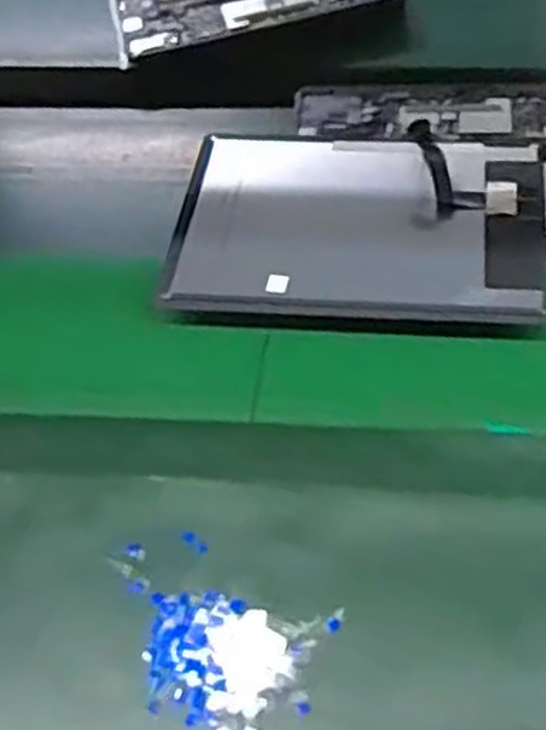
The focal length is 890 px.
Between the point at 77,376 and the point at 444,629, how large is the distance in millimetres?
264

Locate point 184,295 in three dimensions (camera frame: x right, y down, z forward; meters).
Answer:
(-0.055, -0.047, 0.584)

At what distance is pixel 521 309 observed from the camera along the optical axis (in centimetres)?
54.6

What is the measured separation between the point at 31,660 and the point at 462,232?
356 mm

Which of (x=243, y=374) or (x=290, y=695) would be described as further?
(x=243, y=374)

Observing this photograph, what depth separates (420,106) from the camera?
2.168 feet

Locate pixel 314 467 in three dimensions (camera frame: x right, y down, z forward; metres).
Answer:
(0.027, 0.057, 0.534)

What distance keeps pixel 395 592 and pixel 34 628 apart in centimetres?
19.4

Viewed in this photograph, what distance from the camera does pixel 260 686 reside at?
1.565 ft

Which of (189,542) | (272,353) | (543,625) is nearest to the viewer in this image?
(543,625)

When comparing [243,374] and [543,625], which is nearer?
[543,625]

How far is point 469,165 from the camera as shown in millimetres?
608

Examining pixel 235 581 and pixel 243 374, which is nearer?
pixel 235 581

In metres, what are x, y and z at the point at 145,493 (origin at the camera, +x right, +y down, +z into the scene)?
(-0.071, 0.070, 0.542)

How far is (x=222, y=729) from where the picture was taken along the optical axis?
18.60 inches

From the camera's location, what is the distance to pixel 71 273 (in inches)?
24.15

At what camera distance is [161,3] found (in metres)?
0.79

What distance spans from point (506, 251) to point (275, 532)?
22.8cm

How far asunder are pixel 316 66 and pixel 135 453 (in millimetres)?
448

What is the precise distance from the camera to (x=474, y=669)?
1.512ft

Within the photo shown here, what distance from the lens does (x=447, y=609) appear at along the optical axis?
0.47 m

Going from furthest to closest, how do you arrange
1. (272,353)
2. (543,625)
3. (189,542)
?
(272,353) > (189,542) > (543,625)

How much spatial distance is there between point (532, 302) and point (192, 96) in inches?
17.50
